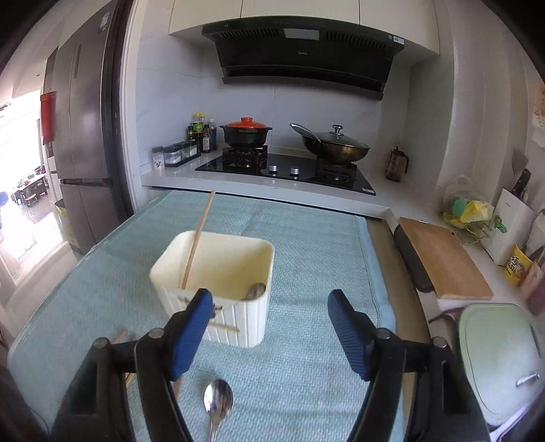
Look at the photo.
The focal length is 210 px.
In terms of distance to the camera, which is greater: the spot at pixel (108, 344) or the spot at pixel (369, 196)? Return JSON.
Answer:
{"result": "spot at pixel (369, 196)"}
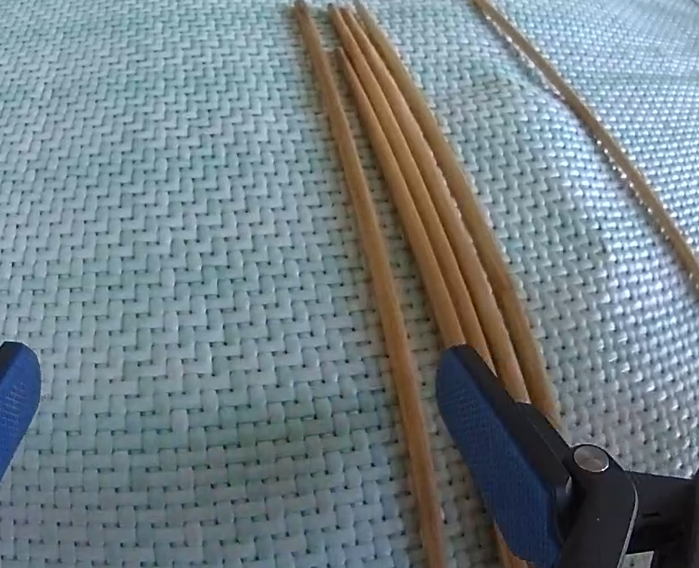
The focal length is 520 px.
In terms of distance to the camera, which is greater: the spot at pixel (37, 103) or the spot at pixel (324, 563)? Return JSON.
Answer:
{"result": "spot at pixel (37, 103)"}
